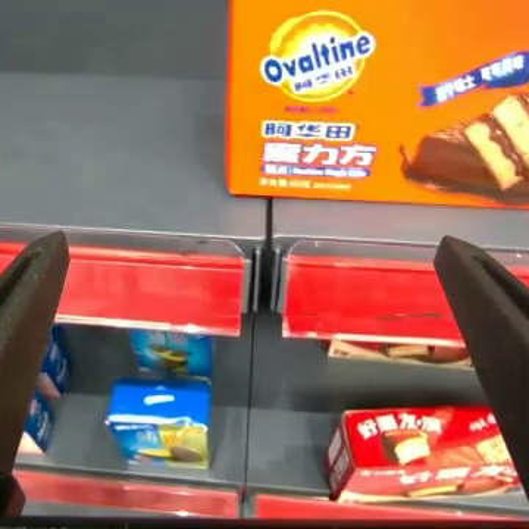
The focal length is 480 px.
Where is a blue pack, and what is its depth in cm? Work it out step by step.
Location: (159, 409)
Edges: (106, 422), (209, 424)
Size in pixels = sqrt((209 - 106)**2 + (424 - 422)**2) = 103 px
Physical size ~ 10.1 cm
Distance = focal length * physical size / size in pixels = 480 * 10.1 / 103 = 47.1 cm
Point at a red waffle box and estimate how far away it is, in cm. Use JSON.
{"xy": [407, 453], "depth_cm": 45.9}
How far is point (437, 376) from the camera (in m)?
0.601
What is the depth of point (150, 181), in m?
0.244
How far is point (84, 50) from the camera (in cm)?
32.3
